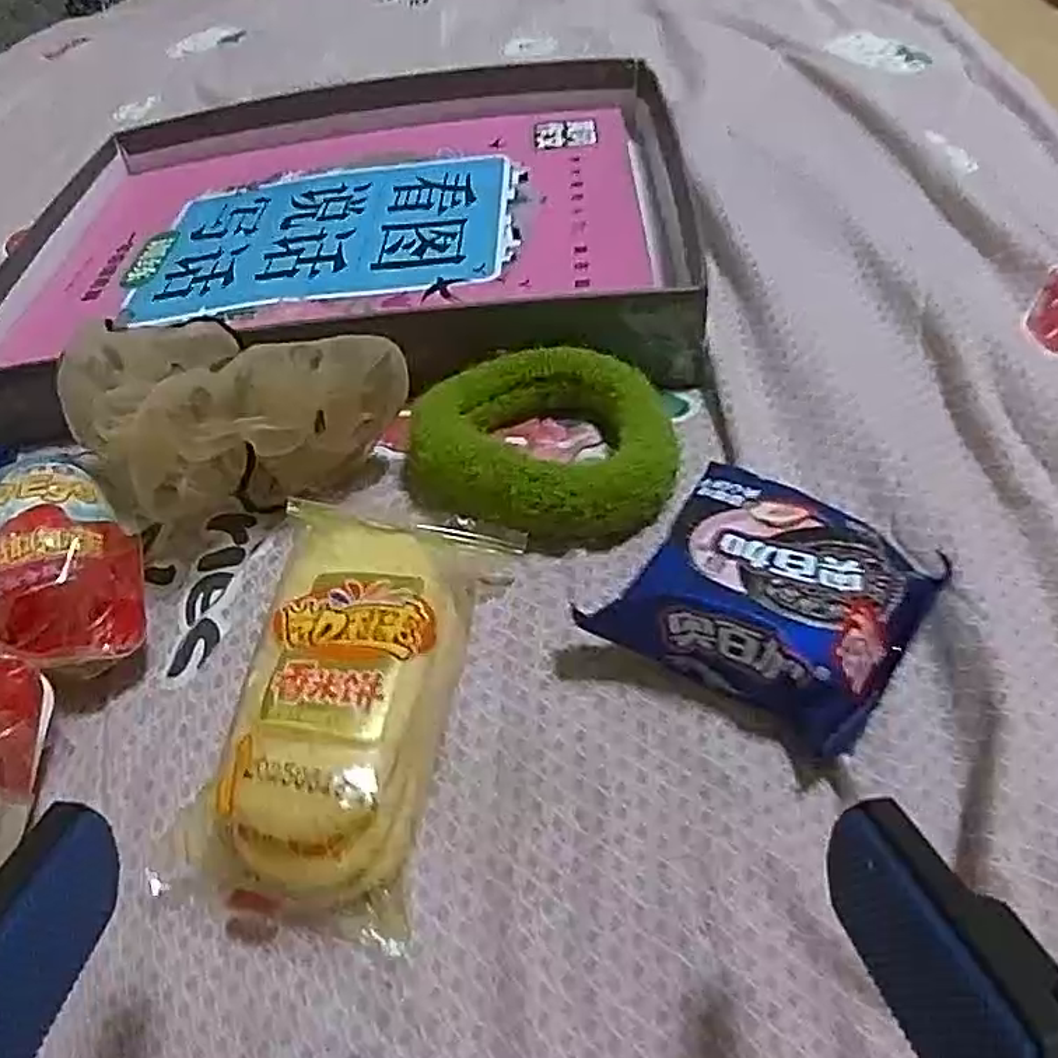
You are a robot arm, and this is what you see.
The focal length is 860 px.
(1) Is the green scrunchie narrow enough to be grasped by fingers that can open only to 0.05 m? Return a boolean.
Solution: False
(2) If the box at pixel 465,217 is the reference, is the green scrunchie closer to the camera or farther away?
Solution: Closer.
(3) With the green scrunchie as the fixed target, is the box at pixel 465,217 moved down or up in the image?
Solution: Down.
